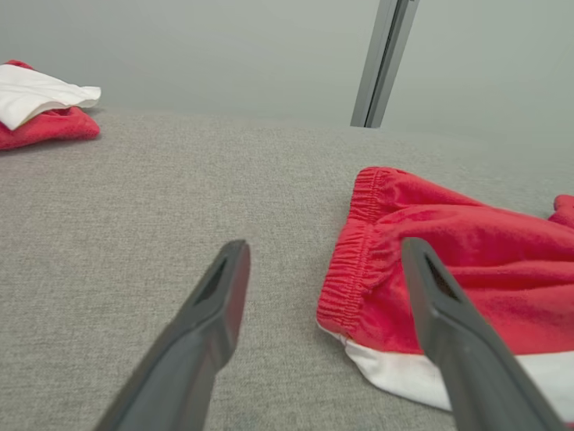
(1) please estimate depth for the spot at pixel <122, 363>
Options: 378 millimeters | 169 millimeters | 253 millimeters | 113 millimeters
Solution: 169 millimeters
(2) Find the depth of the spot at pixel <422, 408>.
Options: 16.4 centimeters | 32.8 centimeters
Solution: 16.4 centimeters
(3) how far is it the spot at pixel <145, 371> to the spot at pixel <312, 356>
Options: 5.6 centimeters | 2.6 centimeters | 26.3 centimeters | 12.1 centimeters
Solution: 12.1 centimeters
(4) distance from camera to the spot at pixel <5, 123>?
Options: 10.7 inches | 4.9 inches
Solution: 10.7 inches
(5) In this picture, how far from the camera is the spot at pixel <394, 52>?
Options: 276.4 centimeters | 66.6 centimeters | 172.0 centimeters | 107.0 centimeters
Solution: 66.6 centimeters
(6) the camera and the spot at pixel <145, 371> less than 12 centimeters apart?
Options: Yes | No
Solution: Yes
